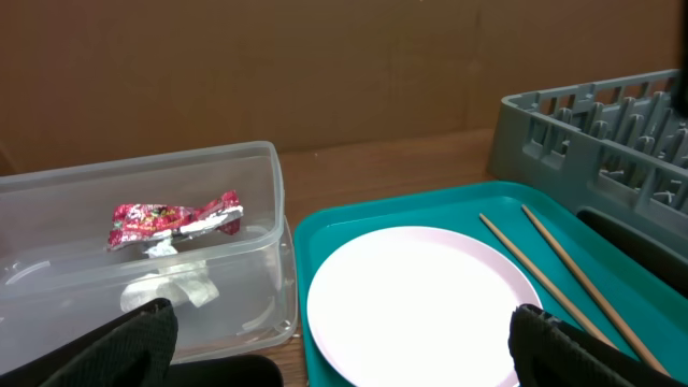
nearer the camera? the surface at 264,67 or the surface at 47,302 surface at 47,302
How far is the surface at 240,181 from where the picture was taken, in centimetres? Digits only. 39.2
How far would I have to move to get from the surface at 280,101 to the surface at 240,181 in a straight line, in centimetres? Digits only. 22.8
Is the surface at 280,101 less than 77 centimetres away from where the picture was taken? Yep
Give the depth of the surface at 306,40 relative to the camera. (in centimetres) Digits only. 53.2
